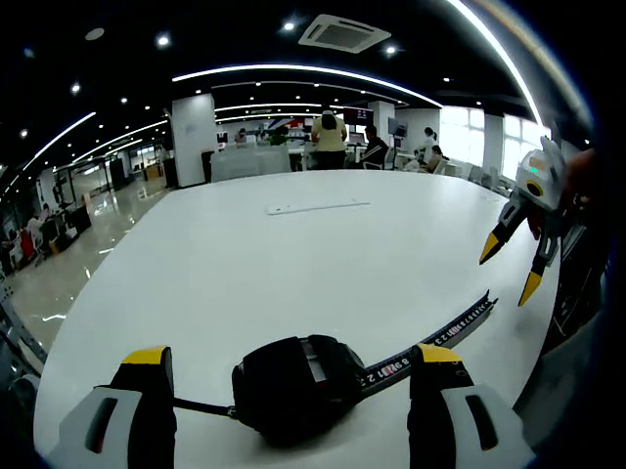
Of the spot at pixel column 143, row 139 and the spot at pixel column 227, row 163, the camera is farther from the spot at pixel column 143, row 139.
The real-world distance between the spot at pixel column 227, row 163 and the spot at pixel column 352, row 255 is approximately 1.069 meters.
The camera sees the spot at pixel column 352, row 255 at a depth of 0.345 meters.
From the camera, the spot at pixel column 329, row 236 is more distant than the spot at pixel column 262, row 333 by 0.194 meters.
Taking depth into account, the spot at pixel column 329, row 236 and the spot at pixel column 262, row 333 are 0.246 meters apart.
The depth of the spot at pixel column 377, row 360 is 0.176 meters.
